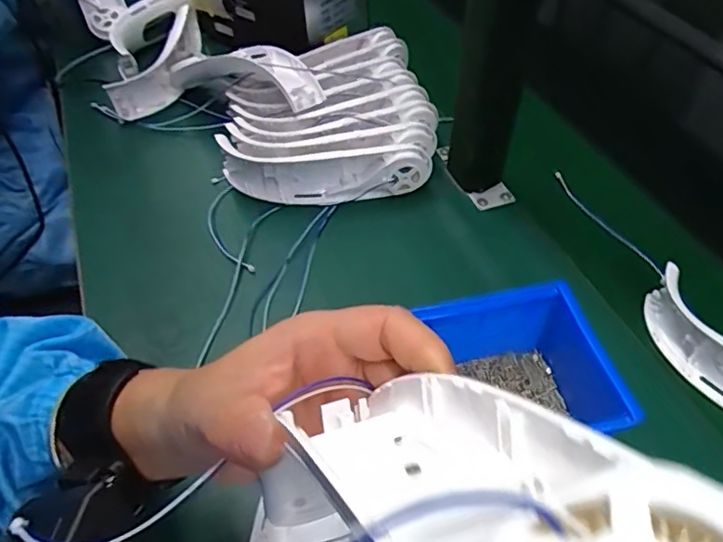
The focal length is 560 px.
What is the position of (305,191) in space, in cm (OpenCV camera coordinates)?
(-5.1, -7.4, 52.5)

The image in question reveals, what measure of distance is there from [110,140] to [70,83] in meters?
0.12

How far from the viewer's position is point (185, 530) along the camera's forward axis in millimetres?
332

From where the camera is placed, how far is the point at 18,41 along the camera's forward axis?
695mm

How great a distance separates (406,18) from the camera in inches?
44.88

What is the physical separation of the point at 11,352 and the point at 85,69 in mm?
506

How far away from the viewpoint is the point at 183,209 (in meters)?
0.56

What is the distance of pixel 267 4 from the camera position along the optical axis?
2.181ft

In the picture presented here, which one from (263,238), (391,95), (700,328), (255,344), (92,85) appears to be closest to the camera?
(255,344)

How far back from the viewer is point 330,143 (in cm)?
50.9

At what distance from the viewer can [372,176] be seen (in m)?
0.52

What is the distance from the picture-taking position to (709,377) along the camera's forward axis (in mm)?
402

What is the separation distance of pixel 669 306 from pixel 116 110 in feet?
1.86

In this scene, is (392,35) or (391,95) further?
(392,35)

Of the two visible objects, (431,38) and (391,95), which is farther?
(431,38)

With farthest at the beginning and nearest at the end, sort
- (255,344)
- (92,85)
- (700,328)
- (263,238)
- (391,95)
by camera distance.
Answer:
(92,85) → (391,95) → (263,238) → (700,328) → (255,344)

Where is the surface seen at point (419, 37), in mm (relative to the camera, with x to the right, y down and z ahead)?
(123, -489, 1174)

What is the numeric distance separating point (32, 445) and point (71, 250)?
56.6cm

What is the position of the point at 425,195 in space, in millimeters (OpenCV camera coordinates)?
(63, -72, 534)

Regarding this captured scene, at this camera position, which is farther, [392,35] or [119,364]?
[392,35]

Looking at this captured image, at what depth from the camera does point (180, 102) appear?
0.63 meters

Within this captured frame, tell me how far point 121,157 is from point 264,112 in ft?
0.55

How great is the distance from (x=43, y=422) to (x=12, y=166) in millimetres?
588
